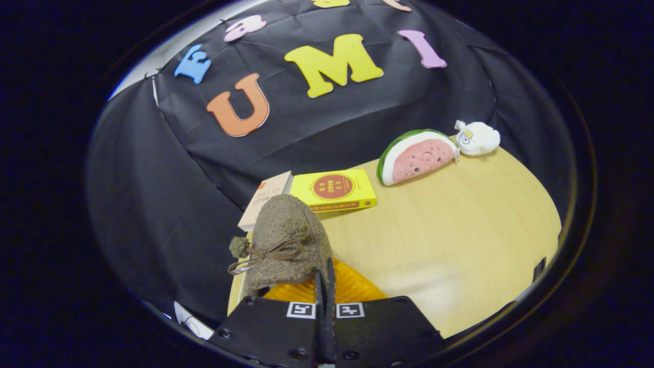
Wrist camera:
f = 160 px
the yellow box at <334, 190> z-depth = 51.0 cm
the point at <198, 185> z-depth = 70.8 cm
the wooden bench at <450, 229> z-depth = 31.5 cm
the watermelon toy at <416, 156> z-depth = 45.7 cm
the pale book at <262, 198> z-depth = 58.4 cm
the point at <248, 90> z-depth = 56.2 cm
